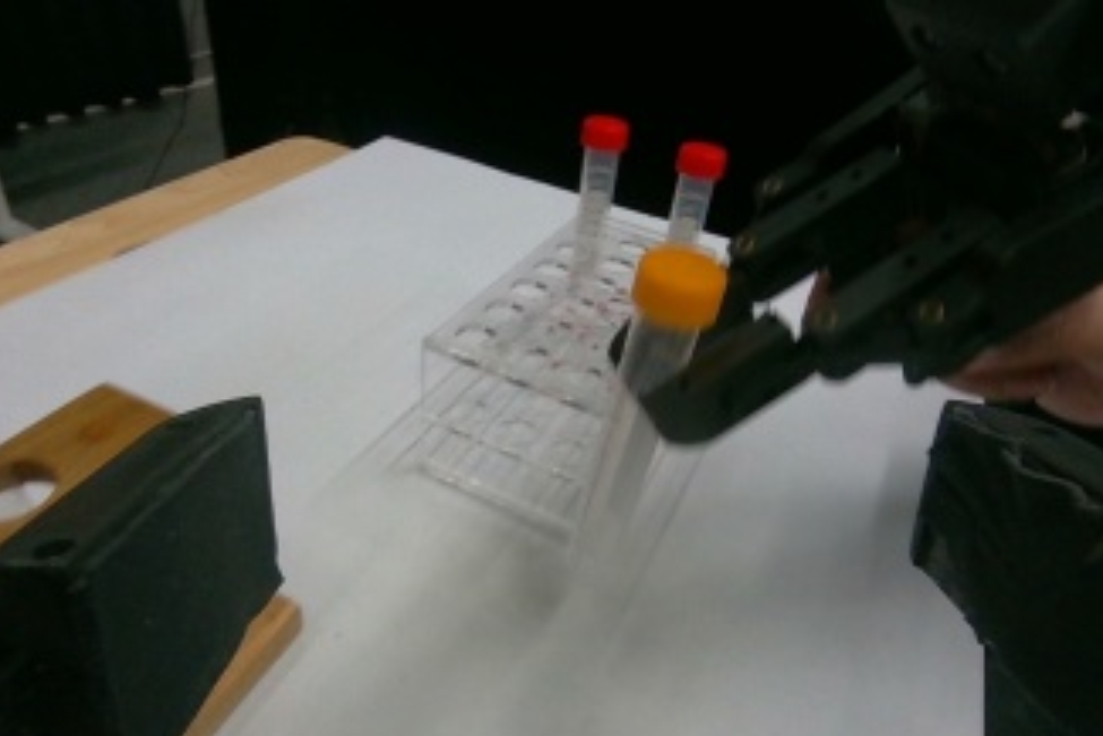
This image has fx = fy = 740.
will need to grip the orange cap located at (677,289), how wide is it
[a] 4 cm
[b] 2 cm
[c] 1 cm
b
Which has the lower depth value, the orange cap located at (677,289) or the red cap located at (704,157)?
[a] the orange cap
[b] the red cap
a
